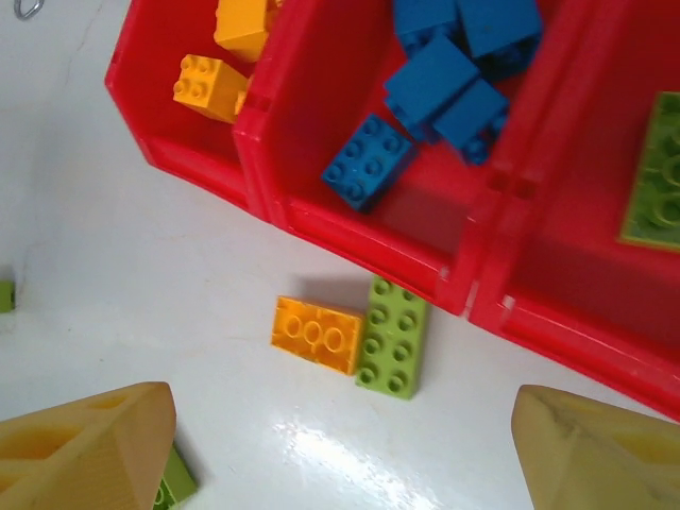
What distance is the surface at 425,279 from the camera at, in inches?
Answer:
Around 7.8 inches.
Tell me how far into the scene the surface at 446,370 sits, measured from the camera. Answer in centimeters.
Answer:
Around 22.8 centimeters.
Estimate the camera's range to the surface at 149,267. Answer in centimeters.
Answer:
Around 33.3 centimeters.
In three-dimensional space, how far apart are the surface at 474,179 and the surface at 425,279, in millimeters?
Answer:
Around 69 millimeters.
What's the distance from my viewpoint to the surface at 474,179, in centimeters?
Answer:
Around 22.8 centimeters.
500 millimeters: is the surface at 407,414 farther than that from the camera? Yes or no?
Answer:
No.
